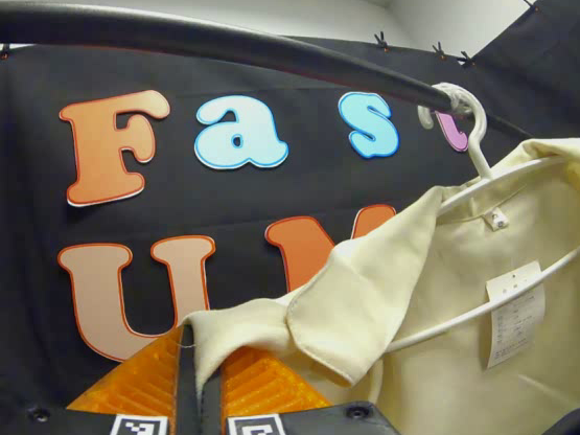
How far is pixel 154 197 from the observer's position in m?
0.65

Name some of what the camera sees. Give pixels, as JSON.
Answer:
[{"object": "cream shirt", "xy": [535, 343]}]

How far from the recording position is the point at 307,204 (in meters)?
0.75

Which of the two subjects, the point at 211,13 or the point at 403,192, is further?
the point at 211,13

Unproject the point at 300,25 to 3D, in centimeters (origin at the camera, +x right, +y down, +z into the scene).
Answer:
(11.5, -109.0, 145.8)

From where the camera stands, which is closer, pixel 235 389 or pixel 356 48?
pixel 235 389

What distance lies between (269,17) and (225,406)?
1.75 meters

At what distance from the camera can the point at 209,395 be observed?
88 millimetres

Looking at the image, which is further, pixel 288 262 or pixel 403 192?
pixel 403 192

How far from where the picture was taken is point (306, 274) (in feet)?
2.33

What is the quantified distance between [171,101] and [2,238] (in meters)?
0.55

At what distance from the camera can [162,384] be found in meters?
0.09

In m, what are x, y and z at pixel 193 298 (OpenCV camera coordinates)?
(-0.179, 0.185, 0.622)

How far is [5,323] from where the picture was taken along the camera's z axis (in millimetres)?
485

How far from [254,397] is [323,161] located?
74.4cm

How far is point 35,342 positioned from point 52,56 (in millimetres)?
853

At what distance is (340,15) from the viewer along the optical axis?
65.38 inches

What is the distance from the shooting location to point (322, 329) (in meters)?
0.14
